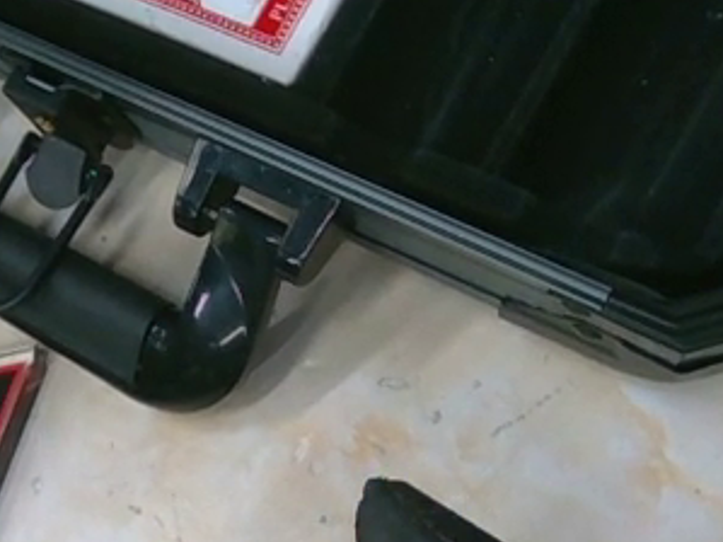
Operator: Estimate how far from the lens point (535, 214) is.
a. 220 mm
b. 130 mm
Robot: a
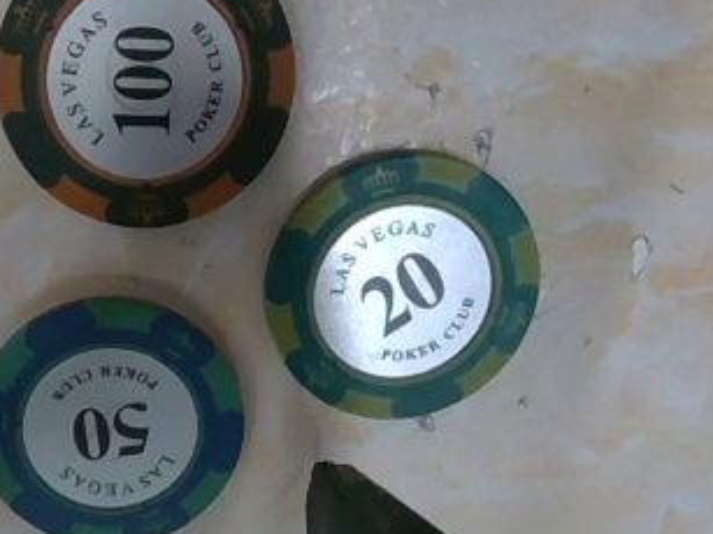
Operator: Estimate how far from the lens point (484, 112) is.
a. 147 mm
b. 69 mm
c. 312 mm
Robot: a
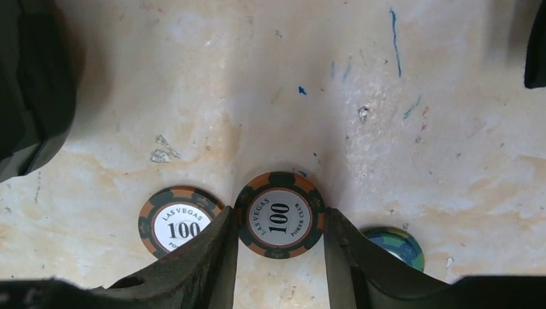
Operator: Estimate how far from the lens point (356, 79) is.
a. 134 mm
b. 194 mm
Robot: a
